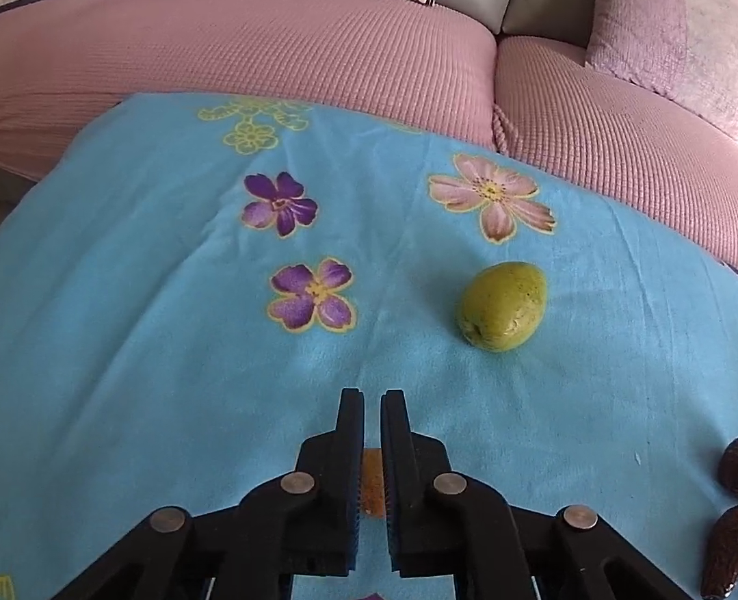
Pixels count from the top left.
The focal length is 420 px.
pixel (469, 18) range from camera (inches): 25.1
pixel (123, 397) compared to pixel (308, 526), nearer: pixel (308, 526)
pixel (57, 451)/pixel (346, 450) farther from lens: pixel (57, 451)
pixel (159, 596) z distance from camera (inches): 1.7
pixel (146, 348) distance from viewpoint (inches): 6.3
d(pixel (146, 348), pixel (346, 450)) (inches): 4.6
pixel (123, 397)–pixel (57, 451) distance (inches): 1.5
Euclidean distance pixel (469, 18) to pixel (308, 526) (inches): 32.5
